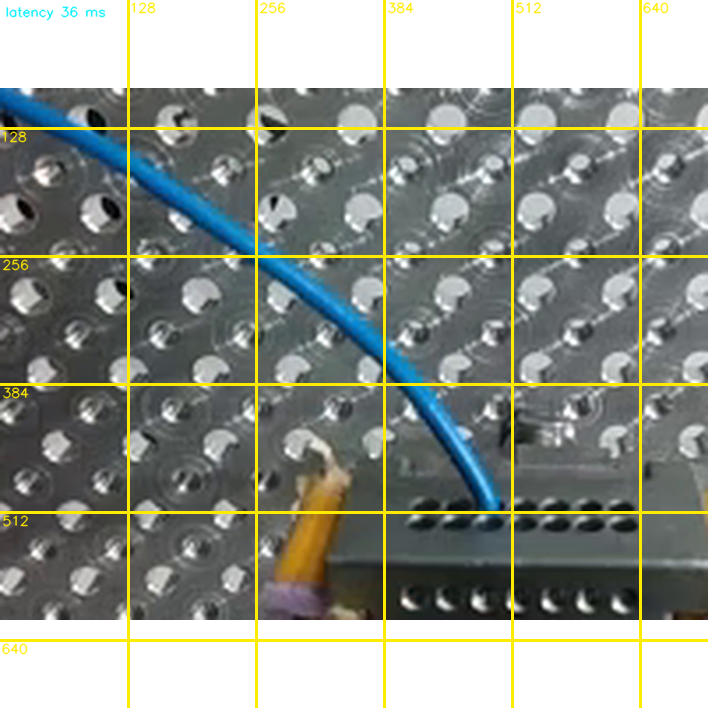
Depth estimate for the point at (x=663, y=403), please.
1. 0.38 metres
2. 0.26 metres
2.
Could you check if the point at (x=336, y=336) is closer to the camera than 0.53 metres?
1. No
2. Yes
2.
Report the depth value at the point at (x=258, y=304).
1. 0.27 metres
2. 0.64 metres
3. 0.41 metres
1.
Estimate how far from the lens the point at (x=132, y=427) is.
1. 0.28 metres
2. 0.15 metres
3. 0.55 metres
1.
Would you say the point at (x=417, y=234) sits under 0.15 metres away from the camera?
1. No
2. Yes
1.
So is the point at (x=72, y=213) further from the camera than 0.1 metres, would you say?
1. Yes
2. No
1.
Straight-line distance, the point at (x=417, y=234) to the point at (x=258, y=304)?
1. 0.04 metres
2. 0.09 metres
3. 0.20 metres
1.
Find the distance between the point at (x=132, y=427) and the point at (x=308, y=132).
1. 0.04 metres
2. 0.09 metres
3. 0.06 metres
2.
